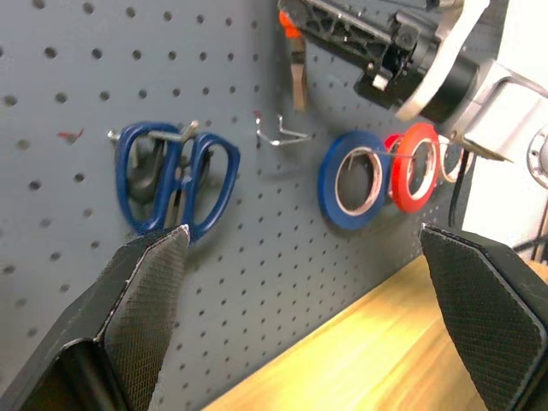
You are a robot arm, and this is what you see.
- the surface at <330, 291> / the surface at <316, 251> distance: 78 millimetres.
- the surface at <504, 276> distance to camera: 69 millimetres.
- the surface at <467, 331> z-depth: 79 millimetres.
